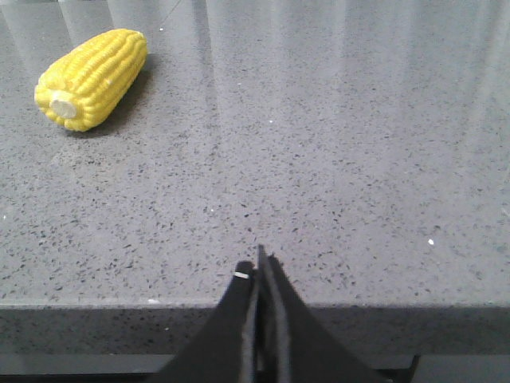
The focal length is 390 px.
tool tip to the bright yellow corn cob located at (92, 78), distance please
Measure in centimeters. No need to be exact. 22 centimeters
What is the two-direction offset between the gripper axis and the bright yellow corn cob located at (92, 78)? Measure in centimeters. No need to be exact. 12 centimeters to the left; 4 centimeters up
